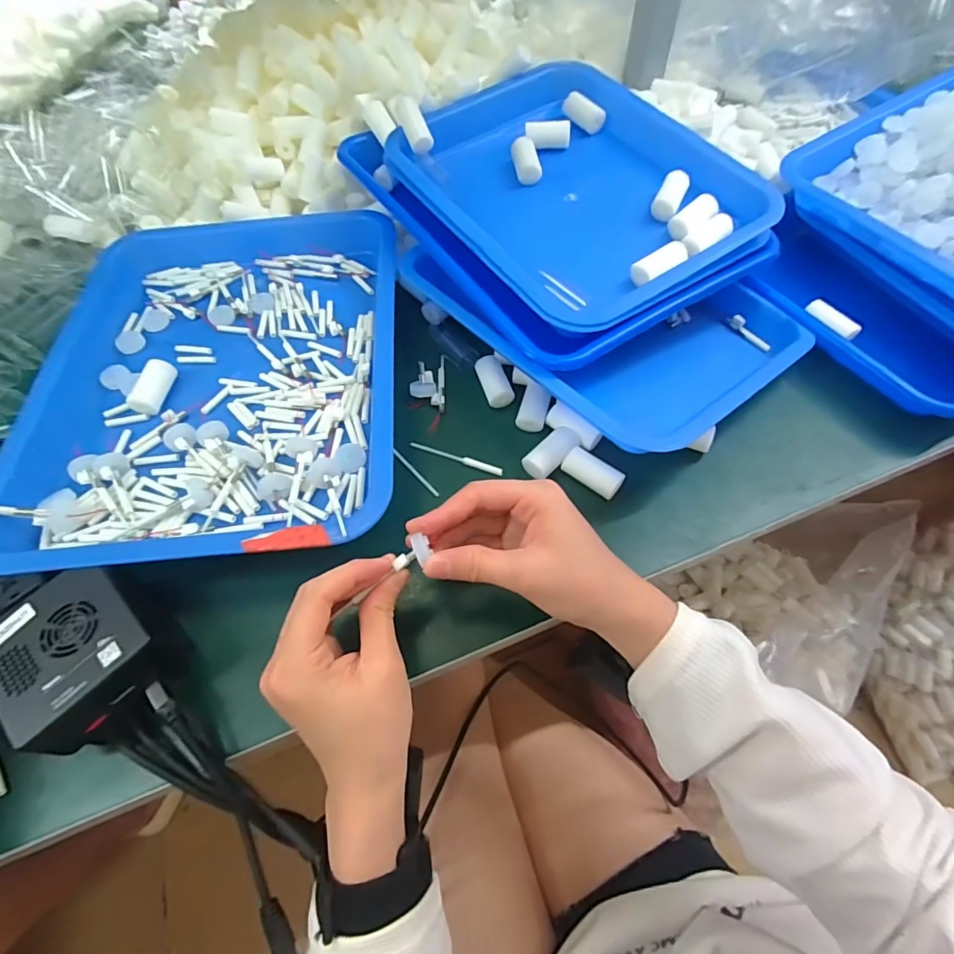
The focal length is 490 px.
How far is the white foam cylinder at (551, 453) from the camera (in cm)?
35.1
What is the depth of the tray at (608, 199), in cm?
41.1
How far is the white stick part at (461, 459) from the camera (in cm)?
36.1
